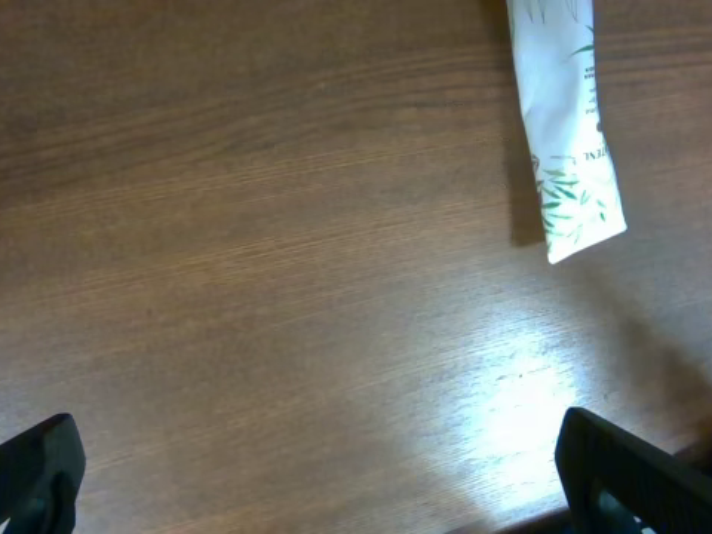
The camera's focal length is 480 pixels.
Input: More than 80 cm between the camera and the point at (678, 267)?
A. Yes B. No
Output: B.
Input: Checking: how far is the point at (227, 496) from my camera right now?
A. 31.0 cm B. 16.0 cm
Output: A.
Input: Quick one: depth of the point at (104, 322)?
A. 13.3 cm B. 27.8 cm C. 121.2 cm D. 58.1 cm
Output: B.
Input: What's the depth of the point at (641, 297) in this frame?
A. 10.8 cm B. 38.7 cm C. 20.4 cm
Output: B.
